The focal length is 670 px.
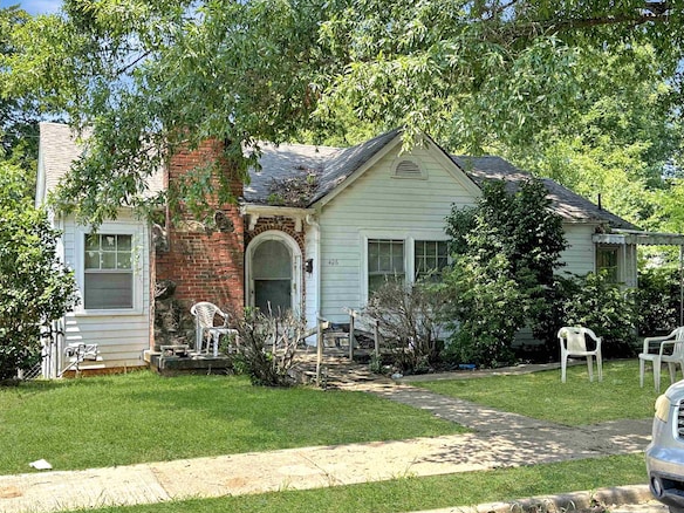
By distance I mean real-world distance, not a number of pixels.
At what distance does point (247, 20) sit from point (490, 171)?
1188 centimetres

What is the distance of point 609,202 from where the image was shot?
2696 cm

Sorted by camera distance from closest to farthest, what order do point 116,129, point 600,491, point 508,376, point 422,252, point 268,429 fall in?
point 600,491 → point 268,429 → point 116,129 → point 508,376 → point 422,252

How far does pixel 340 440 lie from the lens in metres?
7.18

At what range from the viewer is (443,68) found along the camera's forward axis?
7378 millimetres

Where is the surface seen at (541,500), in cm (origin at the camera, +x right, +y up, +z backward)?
(153, -187, -513)

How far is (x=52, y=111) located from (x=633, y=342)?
20039 mm

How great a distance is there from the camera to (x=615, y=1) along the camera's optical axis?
10.4 meters

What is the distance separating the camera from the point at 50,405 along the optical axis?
9.17 meters

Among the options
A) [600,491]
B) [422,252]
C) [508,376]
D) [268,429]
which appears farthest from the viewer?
[422,252]

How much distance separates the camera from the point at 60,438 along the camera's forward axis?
7.18 meters

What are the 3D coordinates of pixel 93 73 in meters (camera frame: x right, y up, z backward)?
(-5.69, 4.19, -15.50)

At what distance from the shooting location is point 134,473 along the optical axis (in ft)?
19.4

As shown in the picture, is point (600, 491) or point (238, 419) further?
point (238, 419)

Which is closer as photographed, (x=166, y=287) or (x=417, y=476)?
(x=417, y=476)

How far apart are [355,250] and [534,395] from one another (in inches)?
242

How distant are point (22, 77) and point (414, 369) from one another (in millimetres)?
9868

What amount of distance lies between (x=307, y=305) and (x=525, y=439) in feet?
27.6

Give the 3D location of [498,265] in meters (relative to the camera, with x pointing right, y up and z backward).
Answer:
(3.19, -0.18, -13.73)

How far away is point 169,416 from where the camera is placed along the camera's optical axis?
8.39m

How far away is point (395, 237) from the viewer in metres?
15.7

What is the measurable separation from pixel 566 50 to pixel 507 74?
0.64 meters

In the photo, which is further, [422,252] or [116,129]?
[422,252]
